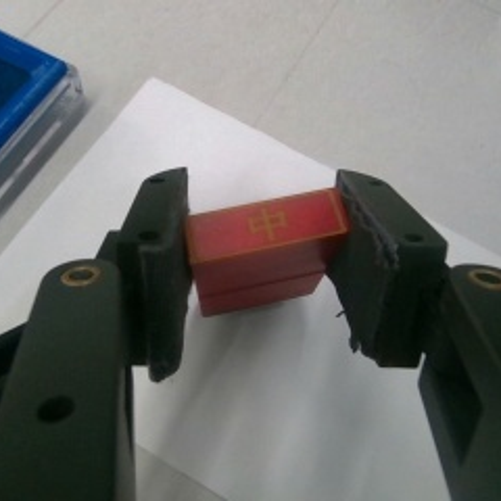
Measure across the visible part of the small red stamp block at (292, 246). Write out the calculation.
Real size ≈ 3.5 cm
Endpoints: (193, 267), (346, 235)
Size in pixels = √((346 − 193)² + (267 − 235)²) = 156 px
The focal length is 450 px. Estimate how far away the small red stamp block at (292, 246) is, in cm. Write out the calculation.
Distance = focal length × real size / size in pixels = 450 × 3.5 / 156 = 10.1 cm
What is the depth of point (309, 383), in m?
0.13
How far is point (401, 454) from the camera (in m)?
0.12
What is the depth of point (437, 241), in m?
0.08
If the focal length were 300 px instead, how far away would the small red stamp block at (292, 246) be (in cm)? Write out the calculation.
Distance = focal length × real size / size in pixels = 300 × 3.5 / 156 = 6.7 cm
